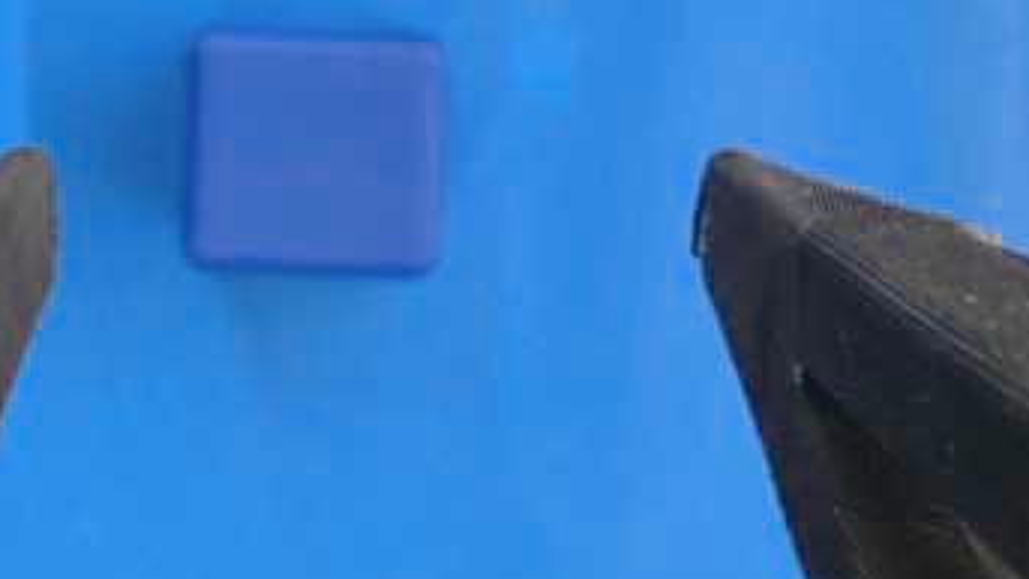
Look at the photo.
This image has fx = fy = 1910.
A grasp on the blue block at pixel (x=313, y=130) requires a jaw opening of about 3.9 cm.
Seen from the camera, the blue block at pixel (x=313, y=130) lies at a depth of 29.9 cm.
